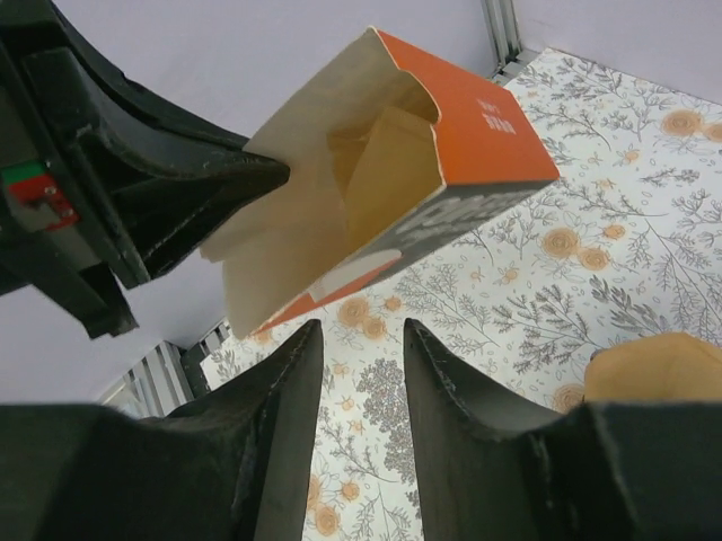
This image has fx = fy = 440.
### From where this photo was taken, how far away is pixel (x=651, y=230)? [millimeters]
approx. 468 mm

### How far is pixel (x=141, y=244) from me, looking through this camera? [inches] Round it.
approx. 6 in

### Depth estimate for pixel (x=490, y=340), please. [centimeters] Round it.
approx. 49 cm

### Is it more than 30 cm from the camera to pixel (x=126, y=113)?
no

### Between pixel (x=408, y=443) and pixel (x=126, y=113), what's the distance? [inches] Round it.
approx. 17 in

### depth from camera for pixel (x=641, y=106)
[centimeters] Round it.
approx. 54 cm

